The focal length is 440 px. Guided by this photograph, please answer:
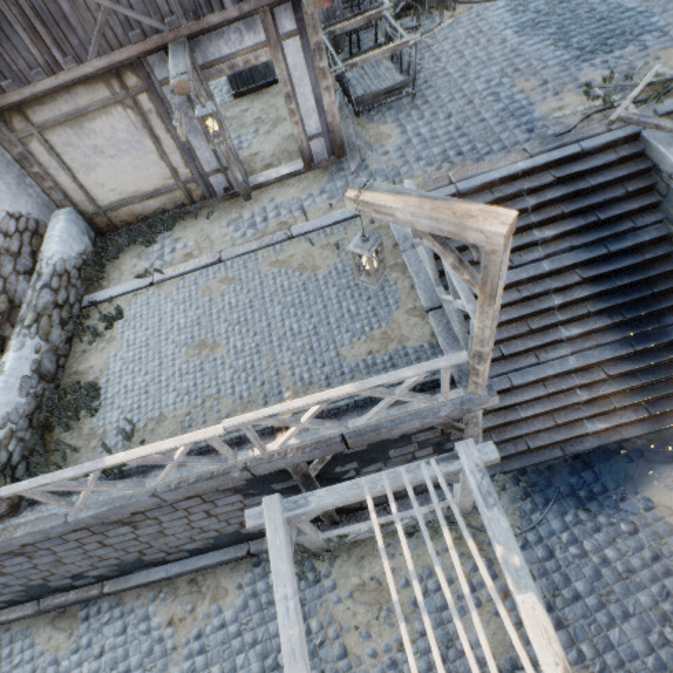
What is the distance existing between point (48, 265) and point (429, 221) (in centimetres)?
748

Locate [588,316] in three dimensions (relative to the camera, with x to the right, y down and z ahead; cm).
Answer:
(469, -33, 840)

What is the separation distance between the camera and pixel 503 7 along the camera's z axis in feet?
38.3

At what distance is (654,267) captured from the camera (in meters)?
8.29

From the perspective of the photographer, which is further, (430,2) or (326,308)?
(430,2)

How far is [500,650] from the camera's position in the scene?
6.86 metres

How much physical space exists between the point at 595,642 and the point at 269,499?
574 centimetres

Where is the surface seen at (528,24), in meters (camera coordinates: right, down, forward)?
(4.41, -7.15, 10.99)

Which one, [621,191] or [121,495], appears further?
[621,191]

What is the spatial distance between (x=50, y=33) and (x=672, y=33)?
1142 centimetres

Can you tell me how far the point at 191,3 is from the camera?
6847mm

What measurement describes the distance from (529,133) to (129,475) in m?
9.29

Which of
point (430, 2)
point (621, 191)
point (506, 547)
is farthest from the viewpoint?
point (430, 2)

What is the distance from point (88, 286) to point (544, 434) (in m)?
9.55

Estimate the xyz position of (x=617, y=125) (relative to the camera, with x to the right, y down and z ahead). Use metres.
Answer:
(4.99, -3.70, 8.35)

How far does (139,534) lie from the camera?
7.34 meters

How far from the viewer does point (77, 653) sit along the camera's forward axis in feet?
26.4

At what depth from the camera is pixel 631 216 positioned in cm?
838

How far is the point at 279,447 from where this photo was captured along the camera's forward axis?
5.91 metres

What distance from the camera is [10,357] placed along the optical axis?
700 centimetres

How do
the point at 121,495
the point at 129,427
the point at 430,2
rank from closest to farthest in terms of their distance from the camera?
1. the point at 121,495
2. the point at 129,427
3. the point at 430,2

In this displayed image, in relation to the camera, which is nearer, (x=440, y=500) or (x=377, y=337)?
(x=377, y=337)

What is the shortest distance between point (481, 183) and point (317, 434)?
5.54 meters
